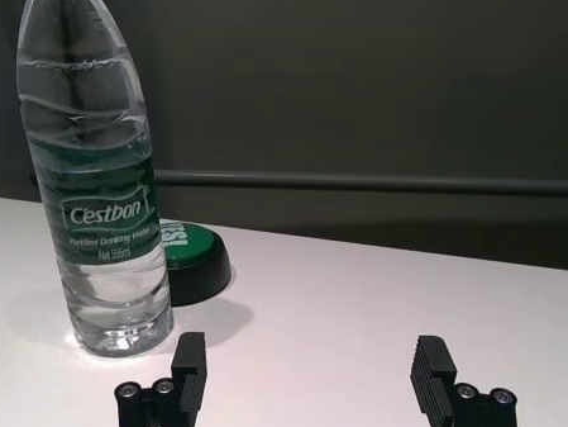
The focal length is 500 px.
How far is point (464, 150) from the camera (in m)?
0.831
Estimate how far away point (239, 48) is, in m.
0.801
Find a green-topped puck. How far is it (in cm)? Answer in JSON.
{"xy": [200, 271], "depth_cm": 36.3}
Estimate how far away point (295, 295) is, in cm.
37.5
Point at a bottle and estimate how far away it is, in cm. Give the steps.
Pixel: (85, 117)
Opposite edges: (37, 176), (150, 149)
Size in the image = sqrt((150 - 37)^2 + (176 - 149)^2) = 116 px
Actual size: about 6.0 cm
Distance from the camera = focal length * actual size / size in the image = 500 * 6.0 / 116 = 25.9 cm
